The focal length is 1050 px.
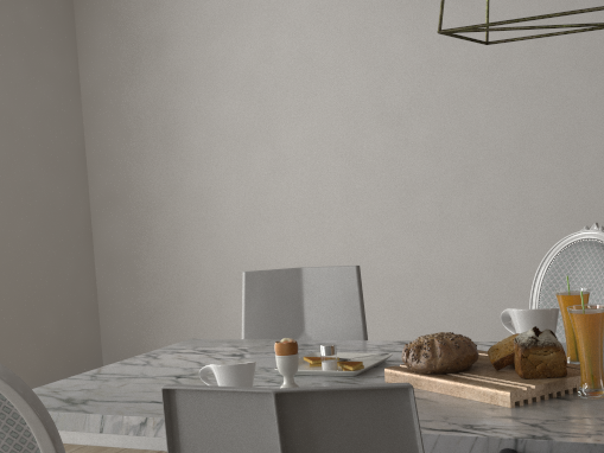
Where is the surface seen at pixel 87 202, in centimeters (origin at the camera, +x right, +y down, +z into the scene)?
(-121, -14, 587)

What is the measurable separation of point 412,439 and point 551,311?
1.04 m

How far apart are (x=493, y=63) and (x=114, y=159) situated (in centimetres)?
217

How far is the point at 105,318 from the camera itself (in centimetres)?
591

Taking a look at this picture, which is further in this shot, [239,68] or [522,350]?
[239,68]

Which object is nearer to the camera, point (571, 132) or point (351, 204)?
point (571, 132)

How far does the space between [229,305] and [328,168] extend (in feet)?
3.02

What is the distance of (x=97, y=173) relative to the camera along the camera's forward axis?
230 inches

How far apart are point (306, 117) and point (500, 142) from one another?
98 centimetres

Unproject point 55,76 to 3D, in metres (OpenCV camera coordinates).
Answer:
(-1.35, -0.82, 5.67)

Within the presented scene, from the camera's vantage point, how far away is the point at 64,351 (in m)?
5.64

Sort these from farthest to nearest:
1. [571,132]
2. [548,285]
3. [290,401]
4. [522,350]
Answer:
[571,132] > [548,285] > [522,350] > [290,401]

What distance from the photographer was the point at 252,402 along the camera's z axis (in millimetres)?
1459

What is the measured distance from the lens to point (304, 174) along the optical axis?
5279 mm

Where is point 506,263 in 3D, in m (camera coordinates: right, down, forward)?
(0.92, 0.17, 4.86)

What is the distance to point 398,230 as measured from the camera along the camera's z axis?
5085 millimetres

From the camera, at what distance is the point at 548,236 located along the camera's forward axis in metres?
4.77

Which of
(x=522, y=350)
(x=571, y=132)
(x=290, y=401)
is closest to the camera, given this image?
(x=290, y=401)

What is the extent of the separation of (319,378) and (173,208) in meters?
3.46

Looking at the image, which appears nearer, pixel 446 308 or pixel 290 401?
pixel 290 401

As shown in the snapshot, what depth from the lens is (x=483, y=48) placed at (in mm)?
4829

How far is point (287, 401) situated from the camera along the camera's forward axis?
1.44 meters

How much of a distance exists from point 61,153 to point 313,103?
1466 millimetres
